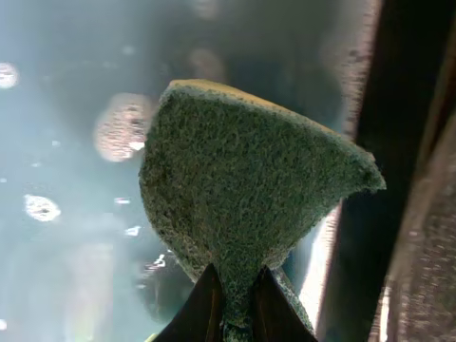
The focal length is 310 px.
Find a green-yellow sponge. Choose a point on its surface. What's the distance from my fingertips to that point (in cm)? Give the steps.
Where the fingertips would meet: at (233, 280), depth: about 9.5 cm
Green-yellow sponge: at (244, 191), depth: about 8.8 cm
Ahead = object depth - fingertip depth = 8.8 - 9.5 = -0.7 cm
Right of the fingertips: about 0.3 cm
Down from the fingertips: about -2.8 cm
Total distance = sqrt(ahead^2 + right^2 + down^2) = sqrt((-0.7)^2 + 0.3^2 + (-2.8)^2) = 2.9 cm
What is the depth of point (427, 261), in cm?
12.9
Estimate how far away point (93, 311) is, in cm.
13.5
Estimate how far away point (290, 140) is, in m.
0.085
